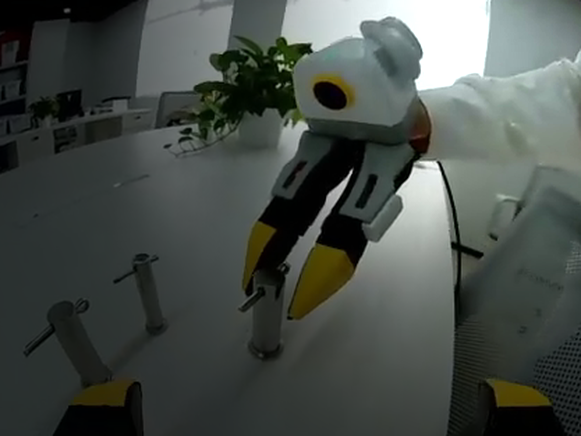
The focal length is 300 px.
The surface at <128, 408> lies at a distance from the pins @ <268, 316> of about 12 centimeters.
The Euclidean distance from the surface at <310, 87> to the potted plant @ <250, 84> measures 70 centimeters.
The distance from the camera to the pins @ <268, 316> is 18 centimeters.
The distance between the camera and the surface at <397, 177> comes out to 18 centimeters.
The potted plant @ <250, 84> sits 79 centimeters from the camera.
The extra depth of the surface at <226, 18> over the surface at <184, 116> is 83 centimeters.
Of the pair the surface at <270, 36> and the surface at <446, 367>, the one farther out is the surface at <270, 36>.
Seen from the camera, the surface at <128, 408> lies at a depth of 7 centimeters.
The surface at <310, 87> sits 18 centimeters from the camera.
